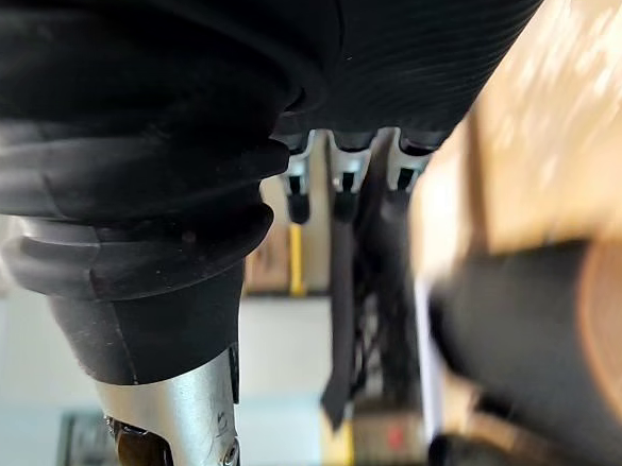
Question: Could you tell me how far apart pixel column 334, row 50 and pixel column 275, row 132 really are?
Answer: 4.4 centimeters.

Question: Is pixel column 161, row 296 nearer than 4.6 centimeters to the camera or not? (Y/N)
Answer: N.

Question: dist pixel column 229, row 192 to pixel column 305, row 116?
Answer: 4.1 centimeters.

Question: Could you tell me how far apart pixel column 408, row 157 and pixel column 54, row 27 really are?
Answer: 11.4 centimeters.

Question: Going by depth from the camera, is pixel column 275, row 132 the nearer one relative to pixel column 334, row 50? (Y/N)
Answer: N.

